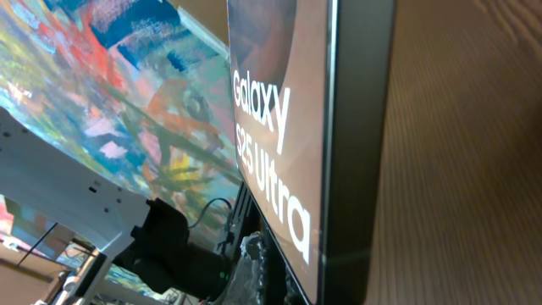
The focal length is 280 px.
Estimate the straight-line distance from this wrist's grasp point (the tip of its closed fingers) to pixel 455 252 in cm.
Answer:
18.4

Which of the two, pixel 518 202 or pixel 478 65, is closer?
pixel 518 202

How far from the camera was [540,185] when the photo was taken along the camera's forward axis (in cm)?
18.8

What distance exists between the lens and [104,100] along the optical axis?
1.014 metres

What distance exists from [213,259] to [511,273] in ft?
1.053

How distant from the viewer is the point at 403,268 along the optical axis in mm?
229

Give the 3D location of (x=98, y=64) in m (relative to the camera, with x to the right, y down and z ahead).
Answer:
(-0.563, -0.286, 0.903)

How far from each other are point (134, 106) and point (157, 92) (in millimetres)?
139

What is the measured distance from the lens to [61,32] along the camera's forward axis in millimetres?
840

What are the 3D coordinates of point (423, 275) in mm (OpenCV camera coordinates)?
(122, 98, 214)

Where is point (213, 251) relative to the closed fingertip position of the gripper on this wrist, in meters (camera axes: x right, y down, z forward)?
(-0.087, 0.125, 0.343)

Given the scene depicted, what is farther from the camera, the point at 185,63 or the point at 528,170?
the point at 185,63

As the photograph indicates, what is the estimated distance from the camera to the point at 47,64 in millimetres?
944

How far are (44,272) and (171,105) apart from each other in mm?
3512

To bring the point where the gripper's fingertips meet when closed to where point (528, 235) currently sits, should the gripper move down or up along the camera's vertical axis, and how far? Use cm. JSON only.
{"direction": "down", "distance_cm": 2.1}

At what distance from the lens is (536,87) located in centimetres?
23.0

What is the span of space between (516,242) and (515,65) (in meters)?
0.173

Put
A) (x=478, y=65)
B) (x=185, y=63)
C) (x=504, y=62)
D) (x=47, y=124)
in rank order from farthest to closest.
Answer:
(x=47, y=124) > (x=185, y=63) > (x=478, y=65) > (x=504, y=62)

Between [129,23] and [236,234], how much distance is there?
2.284 ft

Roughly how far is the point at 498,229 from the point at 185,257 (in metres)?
0.327

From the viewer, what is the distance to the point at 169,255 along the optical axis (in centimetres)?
34.5

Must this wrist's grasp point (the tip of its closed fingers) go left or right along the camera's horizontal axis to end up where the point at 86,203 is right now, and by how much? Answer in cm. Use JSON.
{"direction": "left", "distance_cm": 20.2}

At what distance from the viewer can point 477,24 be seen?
1.067ft

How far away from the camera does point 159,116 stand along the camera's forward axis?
102.5 centimetres

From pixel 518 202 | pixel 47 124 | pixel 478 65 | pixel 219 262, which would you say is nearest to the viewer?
pixel 518 202

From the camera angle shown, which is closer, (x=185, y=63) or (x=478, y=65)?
(x=478, y=65)

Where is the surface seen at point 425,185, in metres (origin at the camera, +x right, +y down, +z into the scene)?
(0.148, 0.032, 0.258)
